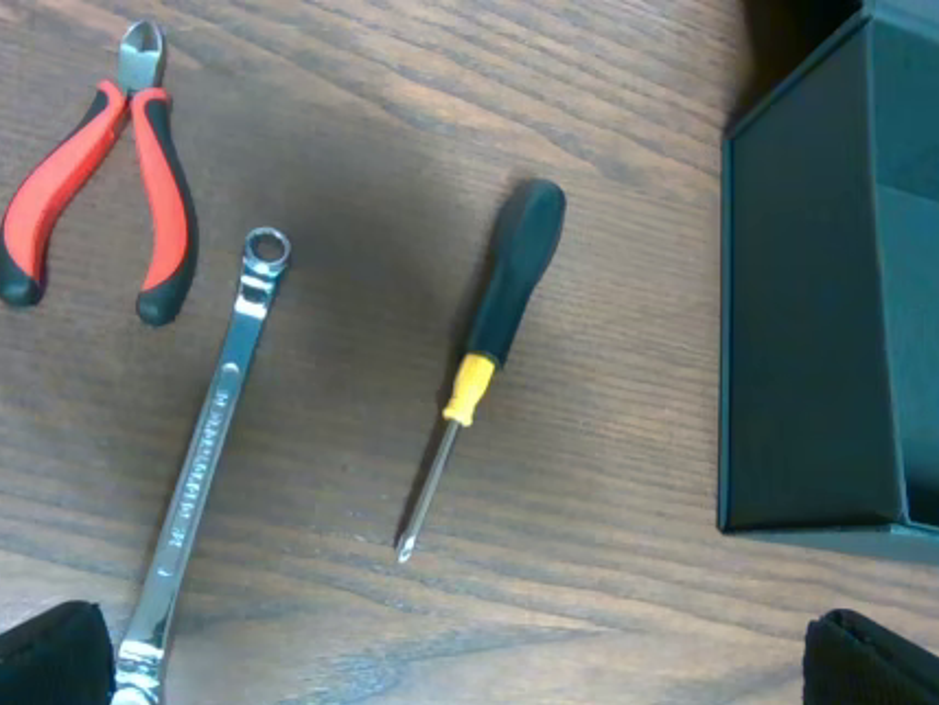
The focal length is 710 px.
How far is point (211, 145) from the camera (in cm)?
25.1
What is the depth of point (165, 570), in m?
0.212
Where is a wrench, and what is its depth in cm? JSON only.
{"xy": [136, 703], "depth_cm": 20.4}
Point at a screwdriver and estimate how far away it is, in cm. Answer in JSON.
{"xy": [530, 217], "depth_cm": 26.2}
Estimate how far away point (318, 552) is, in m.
0.231
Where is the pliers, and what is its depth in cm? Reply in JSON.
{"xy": [44, 195], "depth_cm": 22.1}
